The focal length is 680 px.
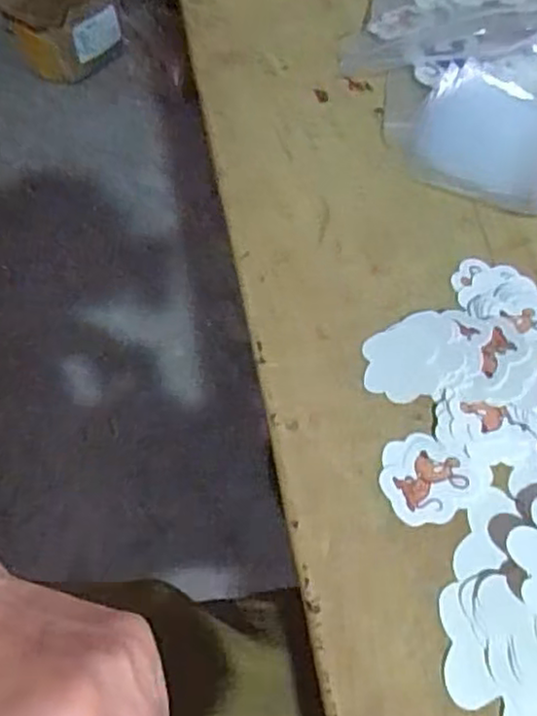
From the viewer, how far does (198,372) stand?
1.23 meters

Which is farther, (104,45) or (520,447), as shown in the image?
(104,45)

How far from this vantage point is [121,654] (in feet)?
0.67

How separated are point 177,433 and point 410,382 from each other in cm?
91.5

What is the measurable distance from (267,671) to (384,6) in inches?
16.94

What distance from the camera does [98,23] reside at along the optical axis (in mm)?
1592

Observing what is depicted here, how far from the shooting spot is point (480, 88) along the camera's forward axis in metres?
0.40

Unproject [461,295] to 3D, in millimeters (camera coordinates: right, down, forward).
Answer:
(97, -32, 334)

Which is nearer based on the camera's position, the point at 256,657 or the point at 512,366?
the point at 512,366

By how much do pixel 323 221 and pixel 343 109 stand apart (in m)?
0.10

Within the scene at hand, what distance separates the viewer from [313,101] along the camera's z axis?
0.43 metres

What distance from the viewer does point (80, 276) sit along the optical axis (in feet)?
4.58

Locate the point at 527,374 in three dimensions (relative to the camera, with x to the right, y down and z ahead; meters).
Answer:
(0.115, 0.007, 0.293)

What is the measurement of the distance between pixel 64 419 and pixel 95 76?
2.703ft

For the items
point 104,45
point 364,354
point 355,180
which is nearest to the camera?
point 364,354

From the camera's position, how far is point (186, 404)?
1.19 meters

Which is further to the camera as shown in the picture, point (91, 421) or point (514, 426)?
point (91, 421)

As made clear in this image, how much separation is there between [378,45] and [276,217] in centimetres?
16.7

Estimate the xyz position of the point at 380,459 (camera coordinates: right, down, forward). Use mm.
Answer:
(49, 44, 290)

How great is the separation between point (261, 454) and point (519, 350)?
0.86m

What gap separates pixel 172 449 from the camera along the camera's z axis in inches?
46.36

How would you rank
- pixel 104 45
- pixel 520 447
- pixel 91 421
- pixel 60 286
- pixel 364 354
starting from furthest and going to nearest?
pixel 104 45
pixel 60 286
pixel 91 421
pixel 364 354
pixel 520 447

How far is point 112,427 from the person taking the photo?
1198 mm
